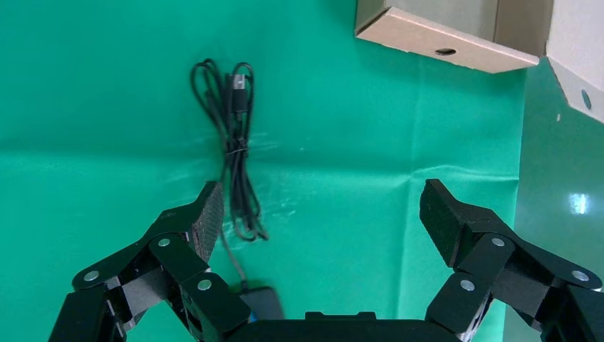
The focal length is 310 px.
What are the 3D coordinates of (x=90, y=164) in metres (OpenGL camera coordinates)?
(-0.160, 0.008, -0.230)

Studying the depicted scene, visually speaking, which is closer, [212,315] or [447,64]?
[212,315]

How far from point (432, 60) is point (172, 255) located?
311mm

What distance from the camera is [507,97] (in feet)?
1.14

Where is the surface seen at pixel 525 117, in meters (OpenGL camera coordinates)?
(0.257, 0.067, -0.358)

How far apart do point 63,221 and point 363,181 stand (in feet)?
0.81

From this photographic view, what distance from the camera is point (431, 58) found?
312 mm

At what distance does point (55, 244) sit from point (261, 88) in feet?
0.64

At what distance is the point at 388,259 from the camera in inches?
12.41

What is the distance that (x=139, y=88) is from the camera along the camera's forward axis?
9.30 inches

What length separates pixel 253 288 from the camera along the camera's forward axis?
0.28m

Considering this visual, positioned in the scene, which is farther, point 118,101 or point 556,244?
point 556,244

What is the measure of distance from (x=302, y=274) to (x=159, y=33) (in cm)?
23.6

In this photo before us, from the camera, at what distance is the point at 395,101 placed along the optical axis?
0.30 m

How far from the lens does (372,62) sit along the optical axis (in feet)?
0.96

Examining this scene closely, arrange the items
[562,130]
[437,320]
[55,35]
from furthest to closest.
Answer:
[562,130]
[55,35]
[437,320]

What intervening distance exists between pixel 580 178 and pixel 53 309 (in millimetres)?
574

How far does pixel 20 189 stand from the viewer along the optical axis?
8.58 inches

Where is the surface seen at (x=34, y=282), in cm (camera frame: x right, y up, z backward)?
(-19.7, -7.9, -22.5)

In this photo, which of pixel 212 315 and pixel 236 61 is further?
pixel 236 61

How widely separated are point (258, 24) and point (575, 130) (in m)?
0.41

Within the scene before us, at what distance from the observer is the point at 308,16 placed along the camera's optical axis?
10.71 inches

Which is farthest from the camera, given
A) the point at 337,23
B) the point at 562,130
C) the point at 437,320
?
the point at 562,130
